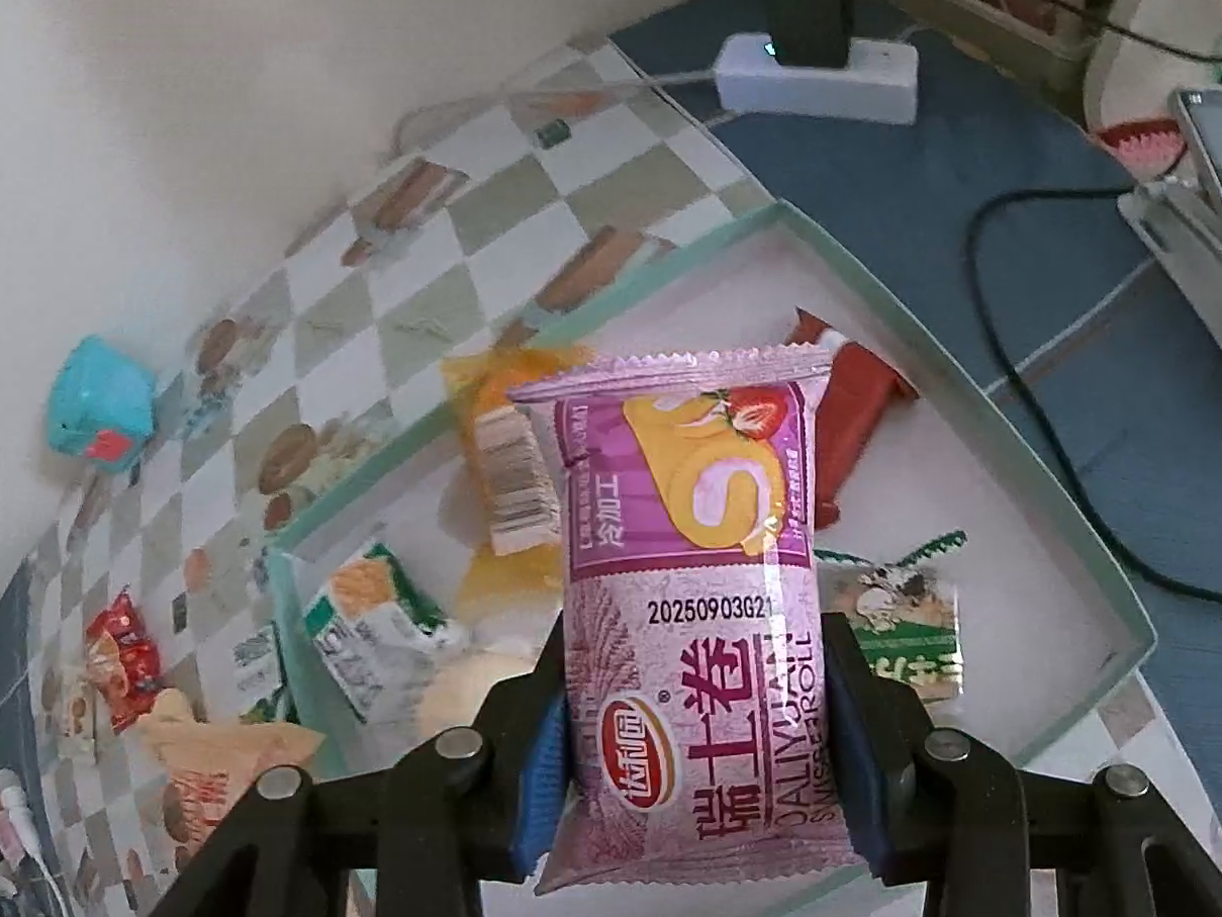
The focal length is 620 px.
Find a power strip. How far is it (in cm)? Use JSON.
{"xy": [822, 75], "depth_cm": 28.5}
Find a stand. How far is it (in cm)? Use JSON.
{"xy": [1200, 270], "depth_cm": 21.6}
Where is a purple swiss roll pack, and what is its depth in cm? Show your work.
Pixel: (695, 590)
Endpoints: (563, 623), (820, 613)
Size in pixels = sqrt((820 - 563)^2 + (623 - 613)^2) = 257 px
Physical size: about 4.1 cm
Distance from the camera = focal length * physical size / size in pixels = 620 * 4.1 / 257 = 9.9 cm
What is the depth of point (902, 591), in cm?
18.6
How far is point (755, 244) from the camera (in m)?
0.262
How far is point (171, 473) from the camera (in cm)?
33.6
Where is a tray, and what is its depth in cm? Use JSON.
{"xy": [1039, 489], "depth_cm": 18.9}
